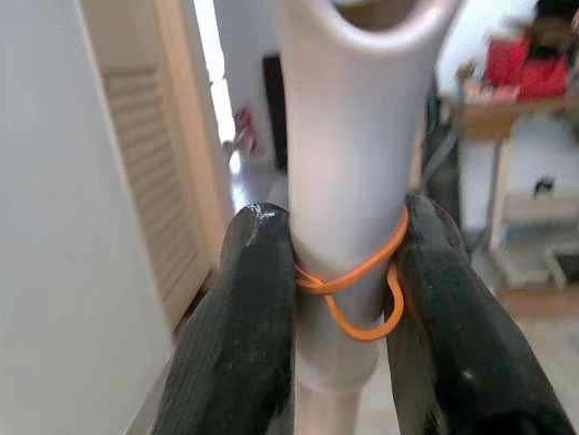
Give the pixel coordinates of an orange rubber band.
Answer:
(349, 284)

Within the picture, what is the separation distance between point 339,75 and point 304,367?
2.60 inches

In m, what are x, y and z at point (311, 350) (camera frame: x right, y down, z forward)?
(0.005, 0.028, 0.094)

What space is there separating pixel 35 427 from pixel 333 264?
1.042 meters

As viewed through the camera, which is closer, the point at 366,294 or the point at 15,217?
the point at 366,294

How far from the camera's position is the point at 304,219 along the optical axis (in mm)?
75

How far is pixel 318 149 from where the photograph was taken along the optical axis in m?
0.067

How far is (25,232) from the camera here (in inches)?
35.05

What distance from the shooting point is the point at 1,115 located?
850 millimetres

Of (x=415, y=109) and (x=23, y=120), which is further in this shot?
(x=23, y=120)

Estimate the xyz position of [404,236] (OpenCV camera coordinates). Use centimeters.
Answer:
(2.0, 0.3, 7.7)

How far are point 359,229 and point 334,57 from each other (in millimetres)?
28

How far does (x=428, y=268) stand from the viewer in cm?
6.7

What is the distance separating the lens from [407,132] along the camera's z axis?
0.067m

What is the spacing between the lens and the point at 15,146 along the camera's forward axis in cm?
87.5

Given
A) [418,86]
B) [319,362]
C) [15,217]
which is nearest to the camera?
[418,86]

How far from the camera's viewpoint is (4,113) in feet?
2.803
